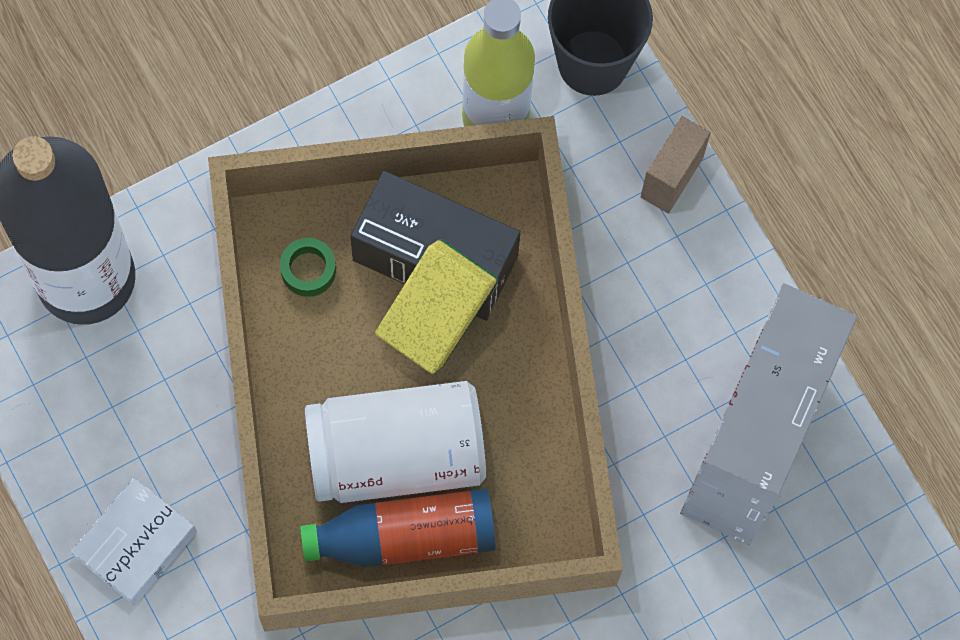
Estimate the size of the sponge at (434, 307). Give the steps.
Real span ≈ 9.9 cm
Edges: (405, 354), (467, 256)
Span in the image = √((467 - 405)² + (354 - 256)²) = 116 px
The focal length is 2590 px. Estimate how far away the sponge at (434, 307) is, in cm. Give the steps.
Depth = focal length × real span / span in the image = 2590 × 9.9 / 116 = 221.0 cm
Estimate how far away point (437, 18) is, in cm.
329.4
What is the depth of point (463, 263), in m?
2.161
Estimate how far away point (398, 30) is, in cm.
328.8
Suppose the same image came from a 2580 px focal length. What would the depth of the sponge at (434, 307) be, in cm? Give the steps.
Depth = focal length × real span / span in the image = 2580 × 9.9 / 116 = 220.2 cm
